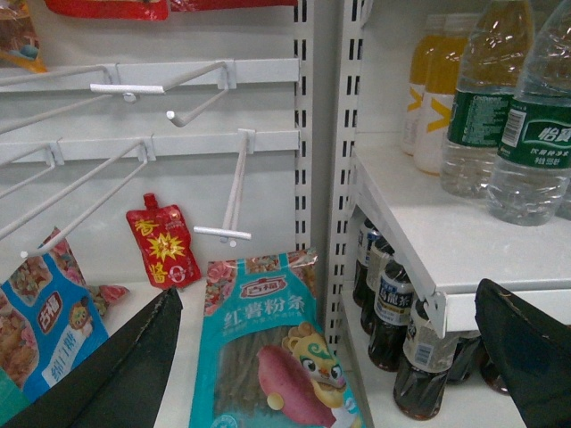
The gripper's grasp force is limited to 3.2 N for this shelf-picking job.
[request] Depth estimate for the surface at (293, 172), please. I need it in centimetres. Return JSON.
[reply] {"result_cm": 58.9}
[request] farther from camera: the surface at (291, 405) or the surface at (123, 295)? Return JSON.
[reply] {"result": "surface at (123, 295)"}
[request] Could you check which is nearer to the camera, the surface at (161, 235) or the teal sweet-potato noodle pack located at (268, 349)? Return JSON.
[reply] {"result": "teal sweet-potato noodle pack located at (268, 349)"}
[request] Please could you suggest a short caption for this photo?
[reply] Gripper facing stocked store shelves
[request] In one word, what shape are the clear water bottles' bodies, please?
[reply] Cylindrical
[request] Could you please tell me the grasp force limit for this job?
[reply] The grasp force limit is 3.2 N.
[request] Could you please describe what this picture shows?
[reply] A gripper's dark fingers reach toward white store shelving that holds colourful food packets, a red pouch, and bottles of water, orange drink and dark liquid.
